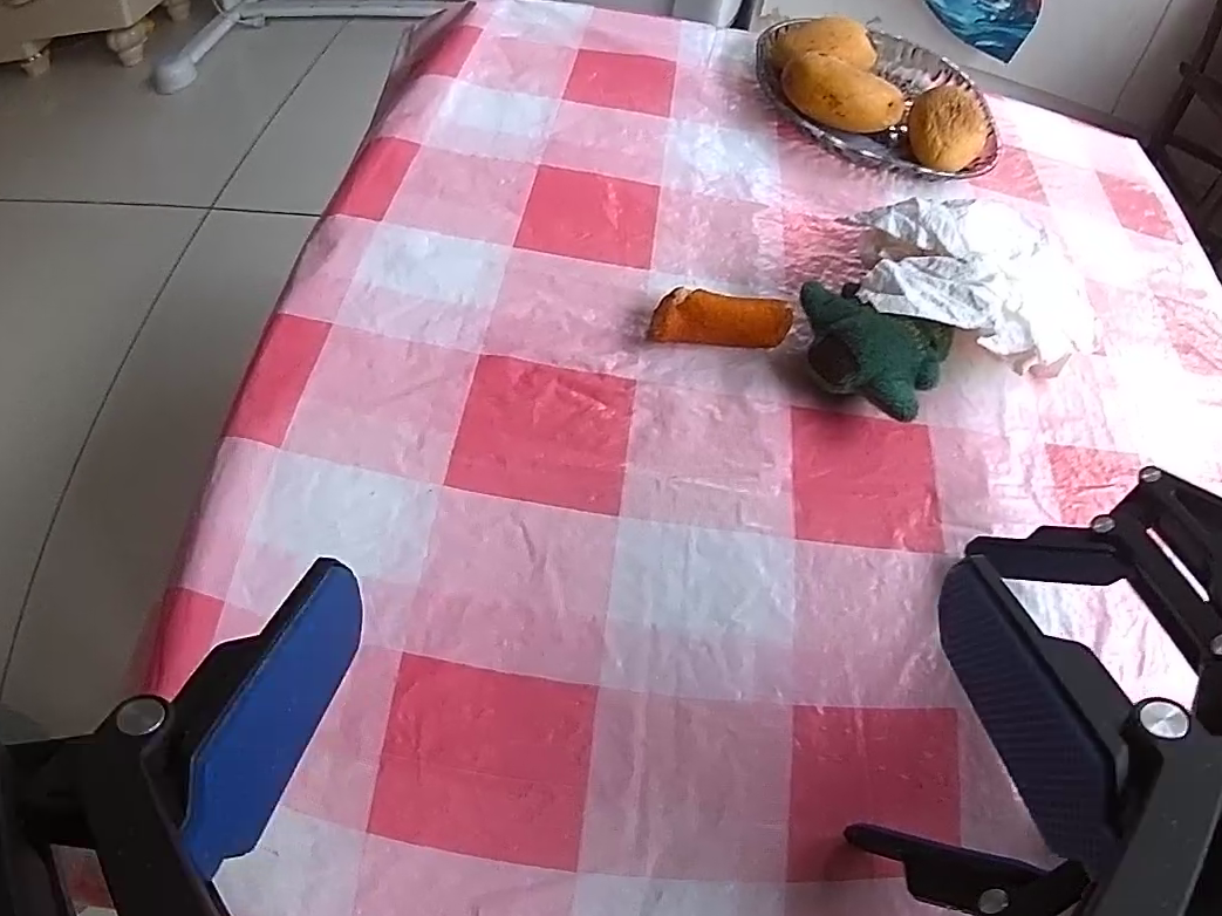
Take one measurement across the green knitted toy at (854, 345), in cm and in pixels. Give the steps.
Physical size ≈ 5.2 cm
Endpoints: (809, 326), (937, 382)
Size in the image = √((937 − 809)² + (382 − 326)²) = 140 px
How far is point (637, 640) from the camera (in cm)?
19.6
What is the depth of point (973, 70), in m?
1.19
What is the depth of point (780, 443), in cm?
24.4
